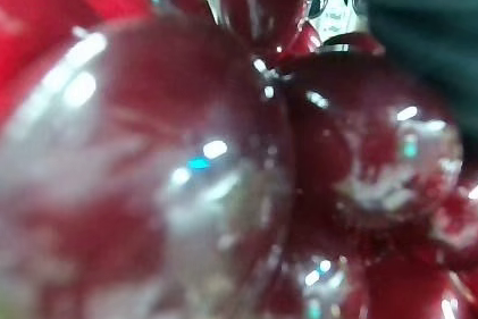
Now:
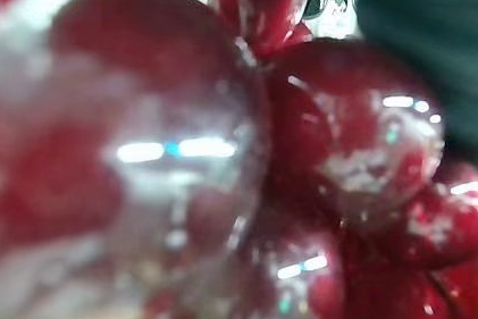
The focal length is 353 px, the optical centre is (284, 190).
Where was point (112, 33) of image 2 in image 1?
moved
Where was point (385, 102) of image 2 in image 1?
moved
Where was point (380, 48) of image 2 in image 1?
on the gripper
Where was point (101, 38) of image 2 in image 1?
moved
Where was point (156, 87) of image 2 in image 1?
moved
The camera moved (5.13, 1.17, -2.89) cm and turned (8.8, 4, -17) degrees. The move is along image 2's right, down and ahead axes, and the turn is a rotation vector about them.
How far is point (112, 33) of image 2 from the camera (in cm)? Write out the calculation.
Same point in image 1: it moved, so can't triangulate
Depth: about 4.4 cm
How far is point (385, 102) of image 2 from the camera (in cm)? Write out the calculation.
Same point in image 1: it moved, so can't triangulate
Depth: about 5.4 cm
